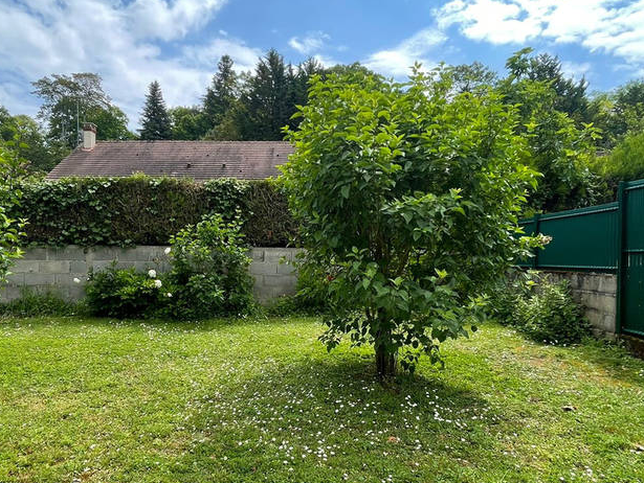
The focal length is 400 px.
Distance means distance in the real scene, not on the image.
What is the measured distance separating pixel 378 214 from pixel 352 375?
159 centimetres

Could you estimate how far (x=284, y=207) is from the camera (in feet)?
24.7

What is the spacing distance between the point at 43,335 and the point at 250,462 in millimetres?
4205

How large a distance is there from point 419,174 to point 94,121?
129ft

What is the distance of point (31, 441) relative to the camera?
2304 millimetres

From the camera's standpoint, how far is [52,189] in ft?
21.9

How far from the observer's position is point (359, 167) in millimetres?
2974

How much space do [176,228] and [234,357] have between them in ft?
11.9

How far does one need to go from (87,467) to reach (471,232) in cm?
317

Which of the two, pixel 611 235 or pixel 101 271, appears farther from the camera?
pixel 101 271

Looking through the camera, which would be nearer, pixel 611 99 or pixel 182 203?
pixel 182 203

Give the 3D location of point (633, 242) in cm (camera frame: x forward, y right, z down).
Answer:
(486, 351, 5)

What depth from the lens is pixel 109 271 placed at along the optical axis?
658 centimetres

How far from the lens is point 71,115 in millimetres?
34663

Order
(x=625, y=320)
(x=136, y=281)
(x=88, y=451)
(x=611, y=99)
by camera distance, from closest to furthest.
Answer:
(x=88, y=451) → (x=625, y=320) → (x=136, y=281) → (x=611, y=99)

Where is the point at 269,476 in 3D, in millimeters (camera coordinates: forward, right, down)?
(2093, -303, 1323)

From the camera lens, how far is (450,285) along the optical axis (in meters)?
3.13

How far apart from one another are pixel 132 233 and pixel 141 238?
0.18 m

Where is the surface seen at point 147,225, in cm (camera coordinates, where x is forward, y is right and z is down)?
(701, -321, -25)

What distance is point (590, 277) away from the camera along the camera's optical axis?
17.9ft

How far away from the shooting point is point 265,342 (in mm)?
4968

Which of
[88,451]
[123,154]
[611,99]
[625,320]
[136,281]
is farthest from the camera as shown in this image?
[611,99]
